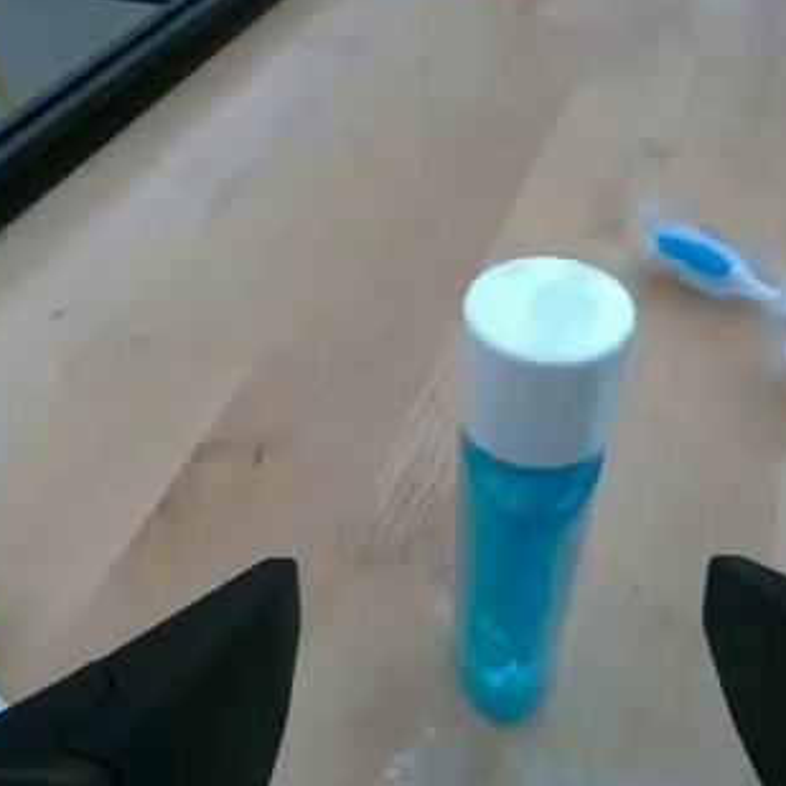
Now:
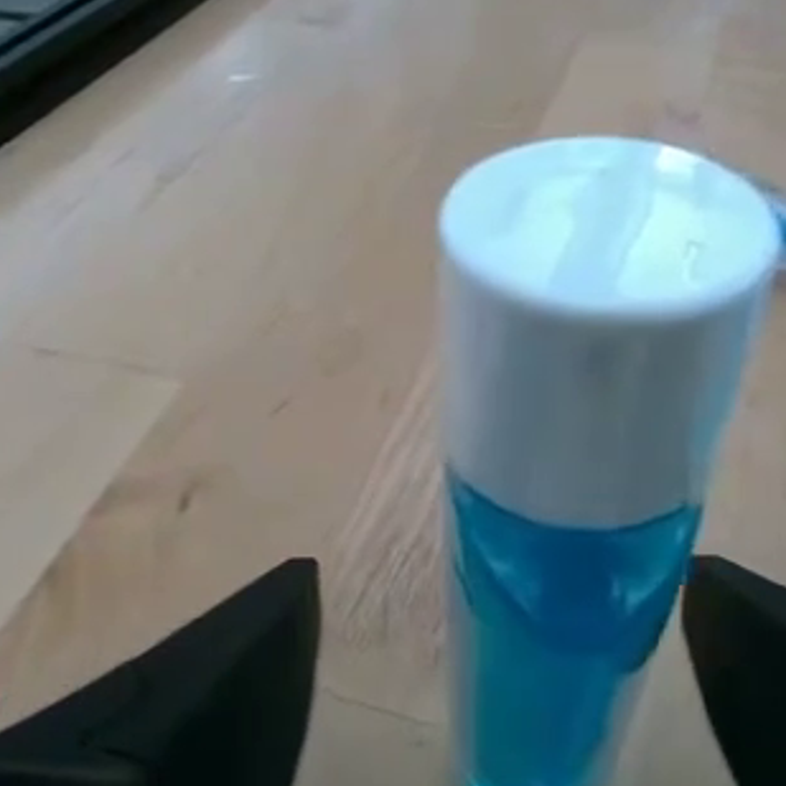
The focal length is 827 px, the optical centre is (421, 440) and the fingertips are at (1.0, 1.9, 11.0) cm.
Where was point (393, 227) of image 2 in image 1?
[415, 245]
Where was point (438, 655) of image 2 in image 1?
[446, 568]
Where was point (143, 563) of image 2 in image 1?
[229, 503]
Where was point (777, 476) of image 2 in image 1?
[705, 451]
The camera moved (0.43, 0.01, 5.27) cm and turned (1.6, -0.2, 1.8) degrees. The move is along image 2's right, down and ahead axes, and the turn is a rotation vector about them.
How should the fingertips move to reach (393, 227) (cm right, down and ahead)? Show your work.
Match in image 1: (415, 245)
Lens distortion: small
Without the rotation = (415, 245) rotated by (-1.6, 0.2, -1.8) degrees = (412, 269)
Shift in y = 269 − 227 = 42 px
Pixels from centre = 269 − 440 = -171 px
Depth = (focal length × move down − pixels from centre × move ahead) / shift = (827 × 0.01 − (-171) × 5.27) / 42 = (8.27 − (-901.17)) / 42 = 909.44 / 42 = 21.7 cm
Right of the camera = (x − centre x) × depth / focal length = (393 − 421) × 21.7 / 827 = -0.7 cm
Down from the camera = (y − centre y) × depth / focal length = (227 − 440) × 21.7 / 827 = -5.6 cm
From the fingertips = (right, down, depth) − fingertips = (-0.7, -5.6, 21.7) − (1.0, 1.9, 11.0) = (-1.7, -7.5, 10.7) cm
Between the fingers? no
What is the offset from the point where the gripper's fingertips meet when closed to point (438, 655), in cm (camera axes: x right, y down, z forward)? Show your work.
Match in image 1: (446, 568)
Lens distortion: small
Without the rotation = (446, 568) rotated by (-1.6, 0.2, -1.8) degrees = (453, 591)
Shift in y = 591 − 655 = -64 px
Pixels from centre = 591 − 440 = 151 px
Depth = (focal length × move down − pixels from centre × move ahead) / shift = (827 × 0.01 − 151 × 5.27) / (-64) = (8.27 − 795.77) / (-64) = -787.5 / (-64) = 12.3 cm
Right of the camera = (x − centre x) × depth / focal length = (438 − 421) × 12.3 / 827 = 0.3 cm
Down from the camera = (y − centre y) × depth / focal length = (655 − 440) × 12.3 / 827 = 3.2 cm
From the fingertips = (right, down, depth) − fingertips = (0.3, 3.2, 12.3) − (1.0, 1.9, 11.0) = (-0.7, 1.3, 1.3) cm
Between the fingers? maybe
